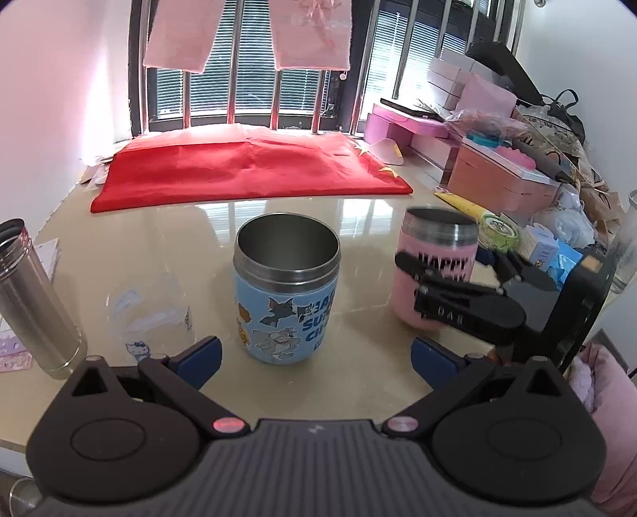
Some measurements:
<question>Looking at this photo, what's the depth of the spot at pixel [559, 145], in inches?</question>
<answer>23.3 in or so.</answer>
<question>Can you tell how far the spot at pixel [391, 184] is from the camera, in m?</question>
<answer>The spot at pixel [391, 184] sits about 0.610 m away.</answer>
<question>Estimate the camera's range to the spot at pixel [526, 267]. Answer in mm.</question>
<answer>Its depth is about 242 mm.</answer>
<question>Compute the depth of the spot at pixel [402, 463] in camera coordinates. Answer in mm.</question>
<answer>Somewhere near 46 mm.</answer>
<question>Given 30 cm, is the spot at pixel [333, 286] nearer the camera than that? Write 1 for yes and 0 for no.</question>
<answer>1</answer>
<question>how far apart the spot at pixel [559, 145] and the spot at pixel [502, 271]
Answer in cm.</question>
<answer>I'd say 70.8 cm.</answer>
